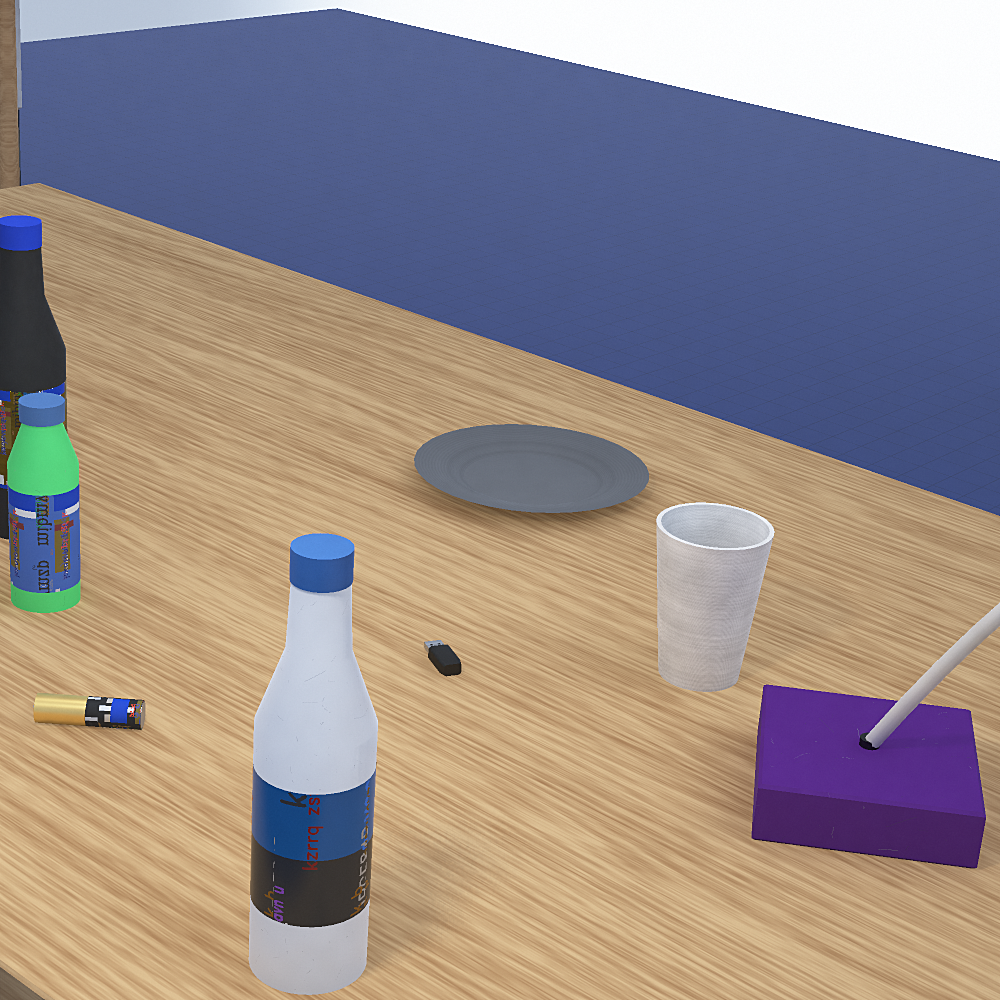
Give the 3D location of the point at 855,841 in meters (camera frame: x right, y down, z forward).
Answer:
(0.203, 0.195, 1.171)

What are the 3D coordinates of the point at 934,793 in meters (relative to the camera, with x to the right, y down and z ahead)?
(0.248, 0.167, 1.170)

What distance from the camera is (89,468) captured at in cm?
162.8

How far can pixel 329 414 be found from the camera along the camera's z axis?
5.824 ft

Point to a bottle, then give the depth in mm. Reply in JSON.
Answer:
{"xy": [43, 509], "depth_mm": 1360}

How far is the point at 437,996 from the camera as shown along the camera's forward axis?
3.367 ft

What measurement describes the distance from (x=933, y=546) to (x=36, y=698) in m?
0.715

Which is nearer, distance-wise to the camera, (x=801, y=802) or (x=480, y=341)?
(x=801, y=802)

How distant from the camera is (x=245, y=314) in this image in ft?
6.614

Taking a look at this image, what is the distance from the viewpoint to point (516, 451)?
1709mm

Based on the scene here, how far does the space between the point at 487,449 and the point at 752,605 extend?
42.5 cm

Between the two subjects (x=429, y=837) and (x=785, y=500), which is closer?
(x=429, y=837)

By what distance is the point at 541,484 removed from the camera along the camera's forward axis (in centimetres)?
164.9

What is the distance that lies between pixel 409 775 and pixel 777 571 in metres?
0.419

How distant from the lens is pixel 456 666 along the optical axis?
134.1 cm

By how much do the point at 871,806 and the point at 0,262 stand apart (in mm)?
709

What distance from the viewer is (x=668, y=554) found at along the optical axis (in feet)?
4.315

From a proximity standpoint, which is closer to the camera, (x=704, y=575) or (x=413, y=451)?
(x=704, y=575)

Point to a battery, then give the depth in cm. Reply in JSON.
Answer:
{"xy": [89, 711], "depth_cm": 124.1}
